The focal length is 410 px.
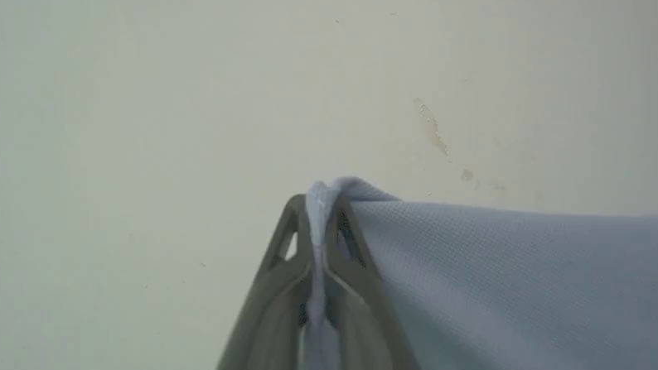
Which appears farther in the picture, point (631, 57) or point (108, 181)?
point (631, 57)

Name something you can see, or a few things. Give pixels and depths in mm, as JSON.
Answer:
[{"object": "pale wall", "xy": [50, 65], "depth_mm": 468}]

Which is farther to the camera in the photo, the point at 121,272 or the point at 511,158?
the point at 511,158

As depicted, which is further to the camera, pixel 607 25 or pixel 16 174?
pixel 607 25

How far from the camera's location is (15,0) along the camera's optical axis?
1.479 ft

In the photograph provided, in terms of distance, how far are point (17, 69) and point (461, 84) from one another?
1.761 ft

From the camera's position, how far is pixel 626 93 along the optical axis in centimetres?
55.3

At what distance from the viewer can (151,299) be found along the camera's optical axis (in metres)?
0.47

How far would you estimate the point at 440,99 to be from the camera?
0.53 meters

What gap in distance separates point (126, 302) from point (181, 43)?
0.31 m

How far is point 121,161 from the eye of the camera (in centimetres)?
47.2

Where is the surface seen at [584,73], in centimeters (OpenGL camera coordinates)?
(35.3, 15.4, -55.1)

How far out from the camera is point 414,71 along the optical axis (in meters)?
0.52

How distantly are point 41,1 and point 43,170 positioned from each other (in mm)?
203

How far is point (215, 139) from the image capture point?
1.571 ft

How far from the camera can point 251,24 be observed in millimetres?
495

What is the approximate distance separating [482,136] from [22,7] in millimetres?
587

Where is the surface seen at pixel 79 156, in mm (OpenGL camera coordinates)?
(-288, 32, -469)
